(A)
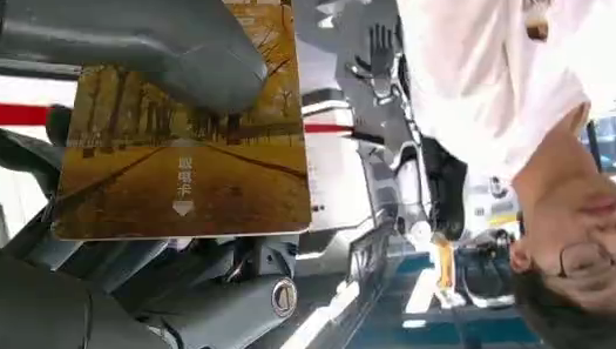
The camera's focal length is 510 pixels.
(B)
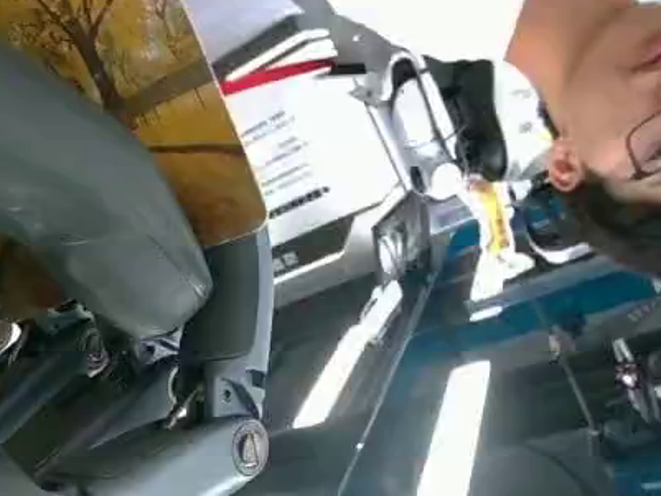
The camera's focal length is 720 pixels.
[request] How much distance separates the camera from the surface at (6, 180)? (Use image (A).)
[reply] 288.7 centimeters
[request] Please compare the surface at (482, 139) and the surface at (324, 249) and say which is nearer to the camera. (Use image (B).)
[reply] The surface at (482, 139)
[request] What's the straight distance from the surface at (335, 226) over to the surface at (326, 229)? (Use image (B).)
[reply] 7.1 centimeters
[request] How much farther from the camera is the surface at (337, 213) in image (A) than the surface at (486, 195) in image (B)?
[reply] 394.8 centimeters
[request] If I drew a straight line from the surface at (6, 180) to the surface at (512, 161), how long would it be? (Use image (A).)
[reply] 299.9 centimeters
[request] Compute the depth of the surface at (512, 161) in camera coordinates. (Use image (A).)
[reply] 75.9 centimeters
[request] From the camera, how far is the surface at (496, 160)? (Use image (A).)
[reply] 75.9 centimeters
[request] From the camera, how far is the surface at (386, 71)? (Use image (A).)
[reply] 191.9 centimeters
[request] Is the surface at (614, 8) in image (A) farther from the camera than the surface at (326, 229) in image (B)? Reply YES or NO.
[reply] NO
